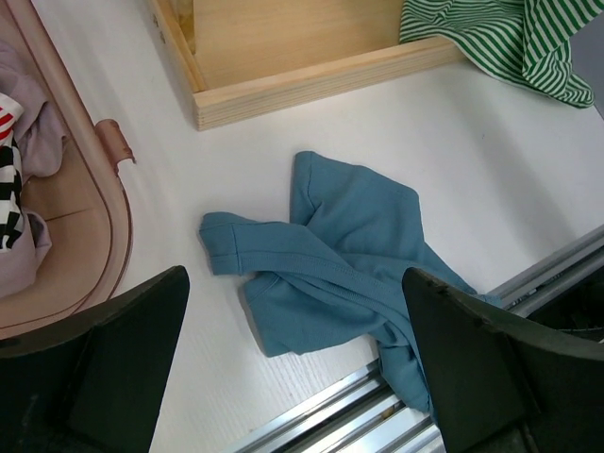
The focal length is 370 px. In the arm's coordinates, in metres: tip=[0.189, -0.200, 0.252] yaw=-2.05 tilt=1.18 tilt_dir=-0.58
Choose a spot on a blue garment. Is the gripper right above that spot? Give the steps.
Blue garment: at (332, 266)
Where the gripper would land: (243, 316)
Error right in the image: about 0.079 m
Error up in the image: about 0.046 m
Image right, in the arm's axes = (cos(yaw), sin(yaw)) = (cos(-2.05), sin(-2.05)) = (-0.461, -0.887)
Image up, in the arm's axes = (-sin(yaw), cos(yaw)) = (0.887, -0.461)
Move = error right * image right + error up * image up = 0.079 * (-0.461, -0.887) + 0.046 * (0.887, -0.461) = (0.004, -0.091) m
Target = tip + move = (0.189, -0.200) + (0.004, -0.091) = (0.193, -0.291) m
Length of the move = sqrt(0.004^2 + (-0.091)^2) = 0.091 m
Lined up (within 0.02 m)? 0.091 >= 0.02, so no
